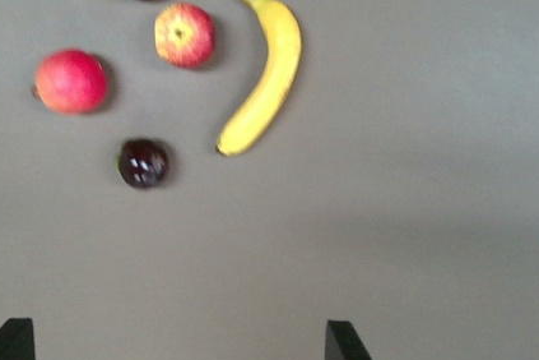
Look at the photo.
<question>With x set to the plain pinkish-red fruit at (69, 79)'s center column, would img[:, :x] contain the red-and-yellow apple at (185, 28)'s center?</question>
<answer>no</answer>
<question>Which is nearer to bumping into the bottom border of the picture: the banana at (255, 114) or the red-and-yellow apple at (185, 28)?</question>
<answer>the banana</answer>
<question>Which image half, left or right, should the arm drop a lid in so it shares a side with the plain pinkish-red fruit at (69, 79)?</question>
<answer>left</answer>
